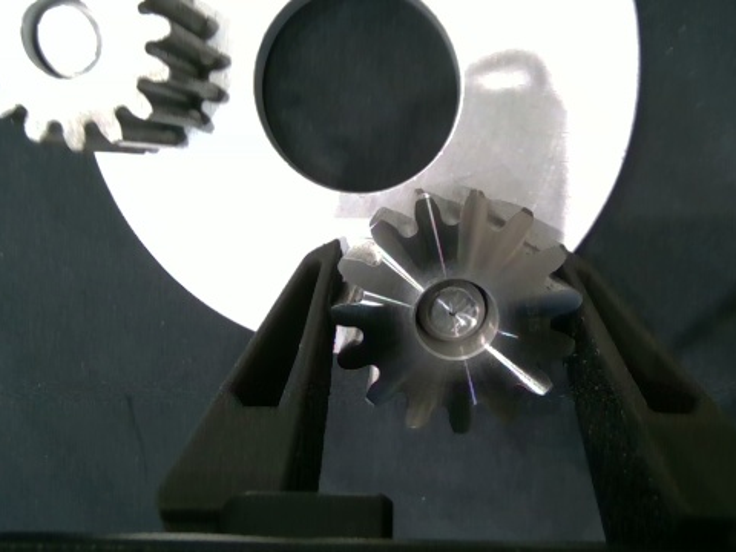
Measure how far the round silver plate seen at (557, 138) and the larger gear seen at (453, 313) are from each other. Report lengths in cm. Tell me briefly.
Looks like 6.1 cm.

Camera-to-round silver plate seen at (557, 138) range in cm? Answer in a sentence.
I'd estimate 12.6 cm.

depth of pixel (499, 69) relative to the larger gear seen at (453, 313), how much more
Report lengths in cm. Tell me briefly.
Roughly 2.6 cm farther from the camera.

